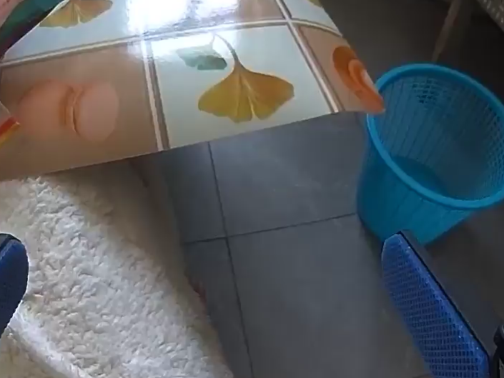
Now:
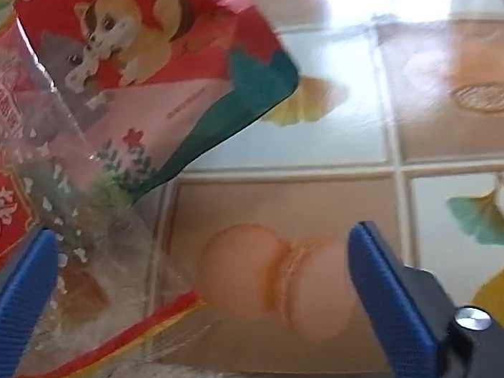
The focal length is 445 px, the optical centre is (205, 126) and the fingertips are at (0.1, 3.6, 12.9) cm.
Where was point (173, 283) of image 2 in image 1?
[1, 112]
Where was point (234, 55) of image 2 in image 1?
out of view
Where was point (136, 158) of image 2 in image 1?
out of view
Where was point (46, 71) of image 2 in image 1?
out of view
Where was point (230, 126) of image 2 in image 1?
[29, 17]
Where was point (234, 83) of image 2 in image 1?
out of view
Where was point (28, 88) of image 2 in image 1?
out of view
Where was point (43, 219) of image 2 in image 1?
out of view
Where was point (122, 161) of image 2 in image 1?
out of view
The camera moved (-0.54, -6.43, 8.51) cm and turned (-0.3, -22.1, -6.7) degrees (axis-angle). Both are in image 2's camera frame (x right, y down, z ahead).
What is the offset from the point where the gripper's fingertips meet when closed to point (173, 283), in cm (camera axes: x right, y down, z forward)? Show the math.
Match in image 1: (1, 112)
Lens distortion: large, but it has little effect on this depth
With the camera's turn undone = (1, 112) rotated by (0.3, 22.1, 6.7) degrees = (188, 99)
Disparity in y = 99 - 283 = -184 px
Pixels from centre = 99 - 126 = -27 px
Depth = (focal length · move down - pixels from centre · move ahead) / disparity = (445 · (-6.43) - (-27) · 8.51) / (-184) = (-2861.35 - (-229.77)) / (-184) = -2631.58 / (-184) = 14.3 cm
Right of the camera ≈ -1.1 cm
Down from the camera ≈ 5.3 cm
From the fingertips = (right, down, depth) - fingertips = (-1.1, 5.3, 14.3) - (0.1, 3.6, 12.9) = (-1.2, 1.7, 1.4) cm
Between the fingers? no
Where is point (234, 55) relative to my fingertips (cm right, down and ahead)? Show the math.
Match in image 1: out of view, so can't triangulate
Depth by eye ≈ 15.5 cm
Right of the camera = (x - centre x) · depth / focal length = (234 - 205) · 15.5 / 445 = 1.0 cm
Down from the camera = (y - centre y) · depth / focal length = (55 - 126) · 15.5 / 445 = -2.5 cm
From the fingertips = (right, down, depth) - fingertips = (1.0, -2.5, 15.5) - (0.1, 3.6, 12.9) = (0.9, -6.1, 2.6) cm
Between the fingers? no
